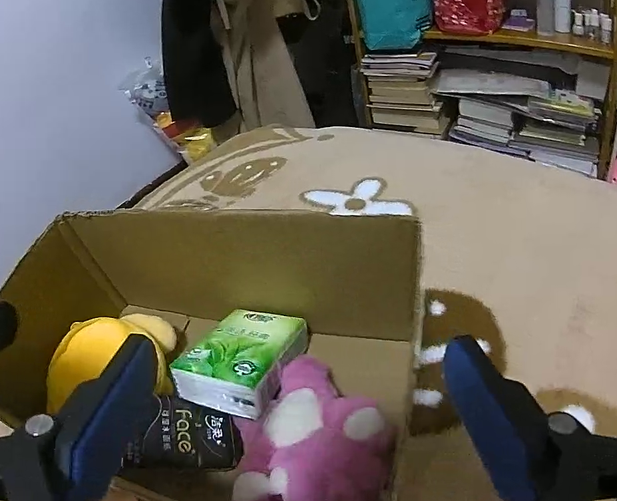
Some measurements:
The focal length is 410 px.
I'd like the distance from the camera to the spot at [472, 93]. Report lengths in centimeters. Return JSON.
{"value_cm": 94.1}
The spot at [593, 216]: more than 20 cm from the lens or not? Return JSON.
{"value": true}
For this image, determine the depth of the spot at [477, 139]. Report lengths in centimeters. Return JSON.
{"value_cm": 100.7}
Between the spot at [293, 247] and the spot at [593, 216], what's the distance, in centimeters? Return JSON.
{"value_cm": 29.9}
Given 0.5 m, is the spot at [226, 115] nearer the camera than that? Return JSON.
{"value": false}
